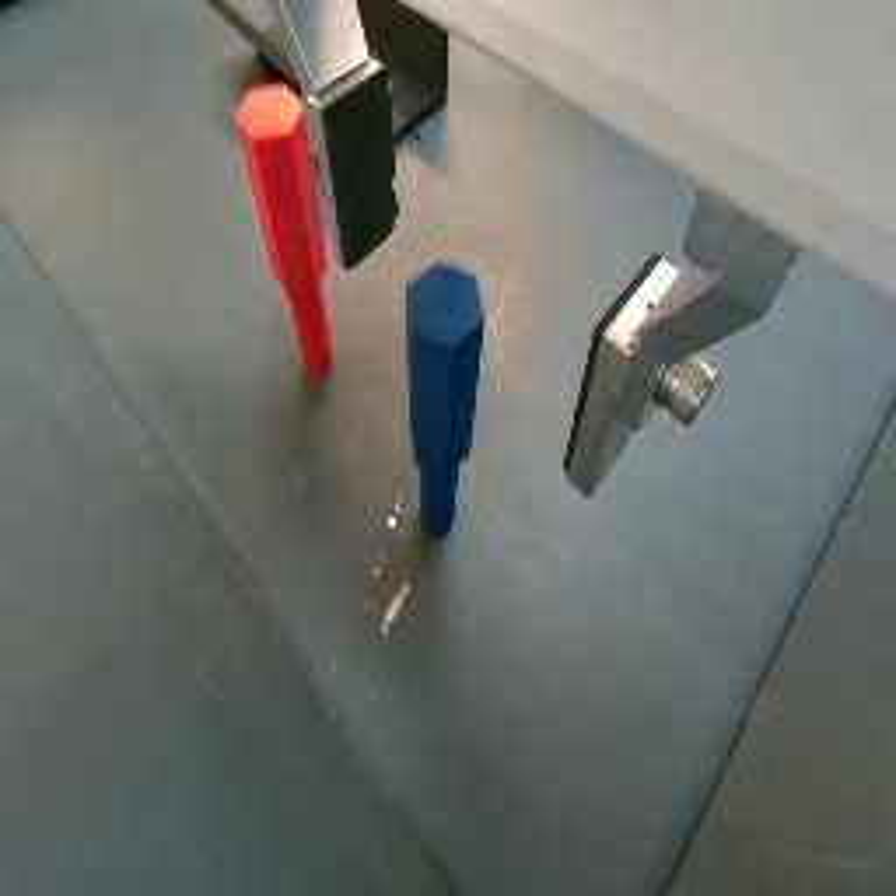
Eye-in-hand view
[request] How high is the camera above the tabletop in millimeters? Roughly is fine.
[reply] The lens's height over the tabletop is 211 mm.
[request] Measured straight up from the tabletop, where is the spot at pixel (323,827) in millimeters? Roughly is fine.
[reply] The spot at pixel (323,827) is 27 mm above the tabletop.
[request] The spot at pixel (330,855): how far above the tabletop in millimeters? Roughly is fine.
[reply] The spot at pixel (330,855) is 29 mm above the tabletop.
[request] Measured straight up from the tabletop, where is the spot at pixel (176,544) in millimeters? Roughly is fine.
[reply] Measured up from the tabletop, the spot at pixel (176,544) is at 22 mm.
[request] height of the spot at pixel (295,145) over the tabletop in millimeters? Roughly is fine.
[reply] Relative to the tabletop, the height of the spot at pixel (295,145) is 95 mm.
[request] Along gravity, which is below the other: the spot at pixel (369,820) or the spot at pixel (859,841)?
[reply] The one that's lower is the spot at pixel (369,820).
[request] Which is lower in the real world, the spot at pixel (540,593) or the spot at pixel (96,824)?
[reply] Of the spot at pixel (540,593) and the spot at pixel (96,824), the spot at pixel (540,593) is lower.
